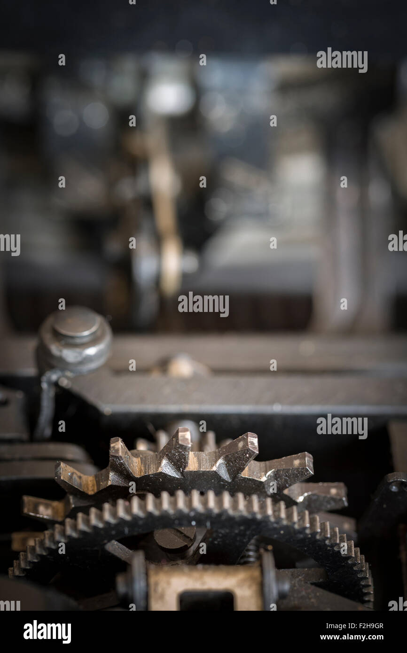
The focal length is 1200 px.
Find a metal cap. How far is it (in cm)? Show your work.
Position in the image: (74, 341)
Opposite edges: (36, 353), (111, 330)
Span in pixels = √((111 − 36)² + (353 − 330)²) = 78 px
True span ≈ 1.0 cm
Distance = focal length × true span / span in pixels = 1200 × 1.0 / 78 = 15.4 cm
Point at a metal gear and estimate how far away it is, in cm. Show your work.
Position in the image: (210, 517)
Opposite edges: (27, 547), (351, 541)
Span in pixels = √((351 − 27)² + (547 − 541)²) = 324 px
True span ≈ 3.6 cm
Distance = focal length × true span / span in pixels = 1200 × 3.6 / 324 = 13.3 cm
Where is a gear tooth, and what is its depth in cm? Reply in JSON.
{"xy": [236, 455], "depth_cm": 13.9}
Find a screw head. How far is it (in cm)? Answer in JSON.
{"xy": [76, 322], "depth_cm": 15.5}
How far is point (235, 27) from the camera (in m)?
0.184
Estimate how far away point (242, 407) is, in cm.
16.2
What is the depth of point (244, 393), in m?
0.165
